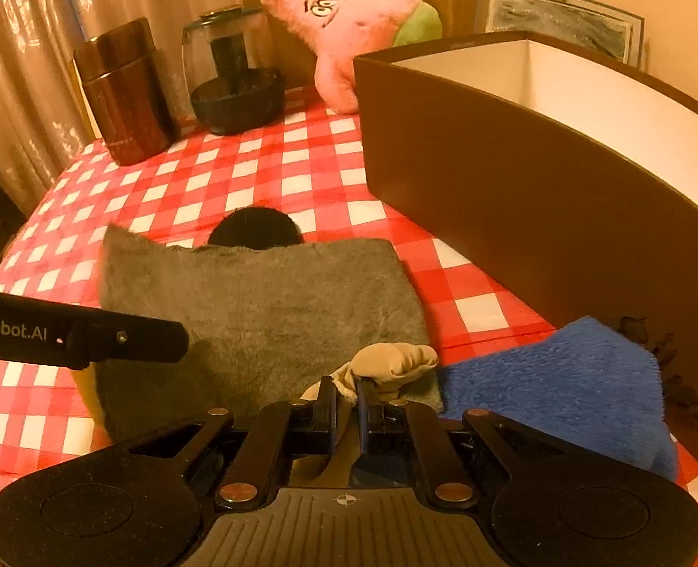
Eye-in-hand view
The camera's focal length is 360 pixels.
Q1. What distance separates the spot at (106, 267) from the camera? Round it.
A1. 7 in

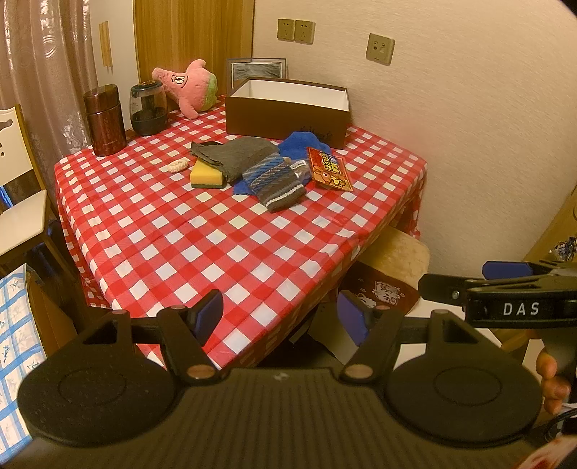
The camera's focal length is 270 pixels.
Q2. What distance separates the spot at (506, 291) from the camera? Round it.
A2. 4 in

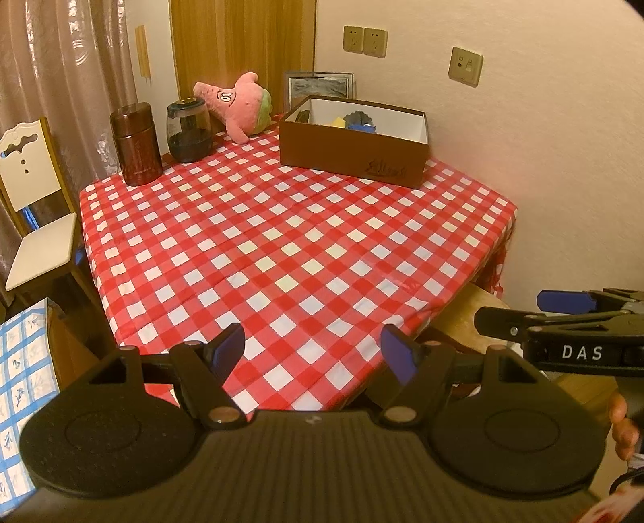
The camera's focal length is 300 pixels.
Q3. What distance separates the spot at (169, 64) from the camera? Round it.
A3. 26 in

